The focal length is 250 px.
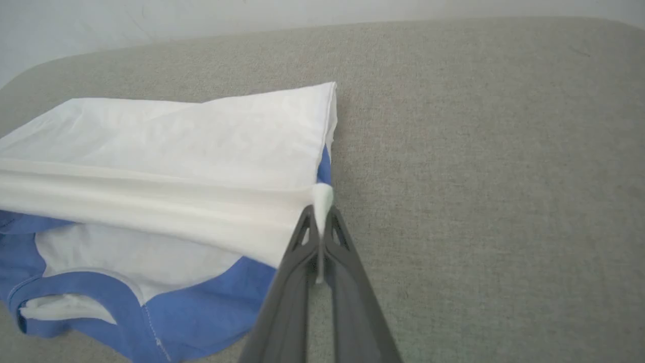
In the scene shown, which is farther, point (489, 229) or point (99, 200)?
point (99, 200)

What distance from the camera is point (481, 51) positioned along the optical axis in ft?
0.83

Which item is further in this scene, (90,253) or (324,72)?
(324,72)

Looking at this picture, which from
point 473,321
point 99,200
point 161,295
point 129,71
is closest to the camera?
point 473,321

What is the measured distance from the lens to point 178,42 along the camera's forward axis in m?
0.36

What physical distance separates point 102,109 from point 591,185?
1.490 feet

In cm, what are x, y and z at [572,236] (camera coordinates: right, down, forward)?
(15.9, 3.5, 15.4)

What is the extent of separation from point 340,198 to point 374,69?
15.0 cm

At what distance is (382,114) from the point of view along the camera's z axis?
22.2 cm

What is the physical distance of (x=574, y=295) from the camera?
14.0 cm

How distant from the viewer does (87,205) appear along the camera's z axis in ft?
0.64

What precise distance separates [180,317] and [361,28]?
346 millimetres

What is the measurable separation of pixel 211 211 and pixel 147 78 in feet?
0.83

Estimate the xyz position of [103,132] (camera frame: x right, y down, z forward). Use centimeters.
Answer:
(-22.6, -5.0, 25.0)

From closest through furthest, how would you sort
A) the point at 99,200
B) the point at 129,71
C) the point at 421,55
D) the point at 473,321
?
1. the point at 473,321
2. the point at 99,200
3. the point at 421,55
4. the point at 129,71

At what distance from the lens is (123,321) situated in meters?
0.16

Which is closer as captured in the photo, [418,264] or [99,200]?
[418,264]

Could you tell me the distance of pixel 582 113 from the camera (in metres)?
0.20

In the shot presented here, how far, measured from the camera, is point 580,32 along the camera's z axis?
25.9cm

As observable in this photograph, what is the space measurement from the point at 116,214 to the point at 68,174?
0.07 m

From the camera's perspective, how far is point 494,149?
0.626ft

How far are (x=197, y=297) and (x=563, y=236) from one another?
0.787ft

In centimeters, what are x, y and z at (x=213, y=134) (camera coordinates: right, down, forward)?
(-9.7, -4.2, 22.1)
